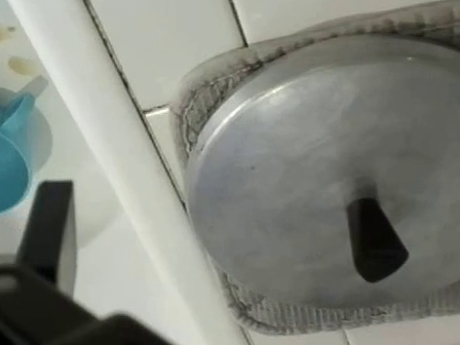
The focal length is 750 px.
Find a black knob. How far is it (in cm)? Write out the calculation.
Pixel: (375, 241)
Edge pixels: (348, 204), (390, 274)
Size in pixels = sqrt((390 - 348)**2 + (274 - 204)**2) = 82 px
Actual size ~ 3.4 cm
Distance = focal length * actual size / size in pixels = 750 * 3.4 / 82 = 31.1 cm
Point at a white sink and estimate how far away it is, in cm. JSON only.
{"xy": [53, 6], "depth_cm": 31.3}
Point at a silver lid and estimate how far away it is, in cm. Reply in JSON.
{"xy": [290, 139], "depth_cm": 31.1}
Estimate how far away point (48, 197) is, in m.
0.148
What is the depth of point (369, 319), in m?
0.413
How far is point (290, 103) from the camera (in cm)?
30.1
